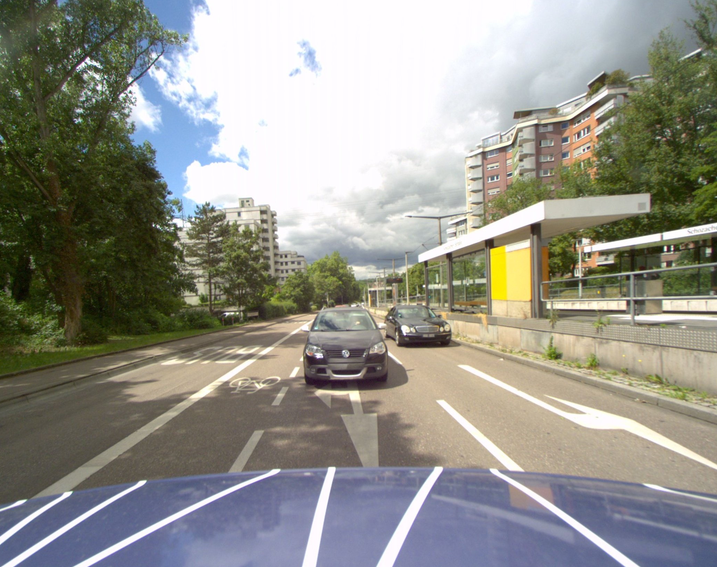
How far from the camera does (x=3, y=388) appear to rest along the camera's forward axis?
6.01 metres

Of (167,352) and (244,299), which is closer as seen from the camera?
(167,352)

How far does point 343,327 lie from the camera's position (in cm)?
873

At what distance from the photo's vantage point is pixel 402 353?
1037 cm

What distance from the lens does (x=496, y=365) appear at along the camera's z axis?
8237 mm

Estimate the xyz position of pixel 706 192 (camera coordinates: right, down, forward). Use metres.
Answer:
(26.60, -6.80, 27.44)

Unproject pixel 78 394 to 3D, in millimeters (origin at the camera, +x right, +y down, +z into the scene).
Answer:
(-5874, 2318, 5973)

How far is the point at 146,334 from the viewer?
18311 mm

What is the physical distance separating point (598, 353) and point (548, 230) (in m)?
3.21

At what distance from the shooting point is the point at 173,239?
24.2m

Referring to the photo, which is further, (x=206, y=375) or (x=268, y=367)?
(x=268, y=367)

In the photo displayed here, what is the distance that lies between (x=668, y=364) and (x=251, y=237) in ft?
96.4

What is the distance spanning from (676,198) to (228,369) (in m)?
45.1

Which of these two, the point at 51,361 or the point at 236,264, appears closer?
the point at 51,361

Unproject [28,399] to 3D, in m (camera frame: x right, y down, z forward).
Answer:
(-6.06, 2.11, 5.15)

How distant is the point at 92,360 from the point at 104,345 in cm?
432

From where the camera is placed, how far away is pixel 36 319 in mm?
12234

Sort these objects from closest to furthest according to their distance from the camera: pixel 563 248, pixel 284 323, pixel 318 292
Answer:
pixel 284 323, pixel 563 248, pixel 318 292

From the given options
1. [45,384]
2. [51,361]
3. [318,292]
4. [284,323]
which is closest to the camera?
[45,384]

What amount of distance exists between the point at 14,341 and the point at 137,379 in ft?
26.7

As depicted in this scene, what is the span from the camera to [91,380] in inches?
259

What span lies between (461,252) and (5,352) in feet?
54.5

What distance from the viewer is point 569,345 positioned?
6.90 m
